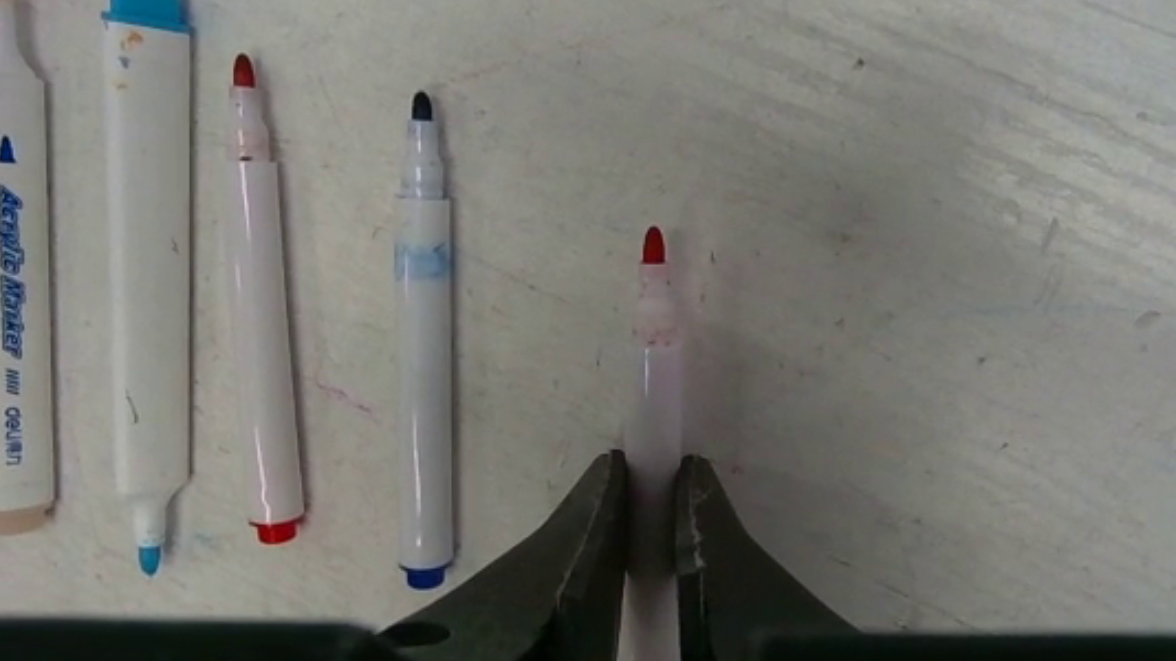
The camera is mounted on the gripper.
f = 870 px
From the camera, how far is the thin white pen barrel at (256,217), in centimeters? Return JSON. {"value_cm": 15.1}
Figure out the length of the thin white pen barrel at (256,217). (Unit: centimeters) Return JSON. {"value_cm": 6.6}
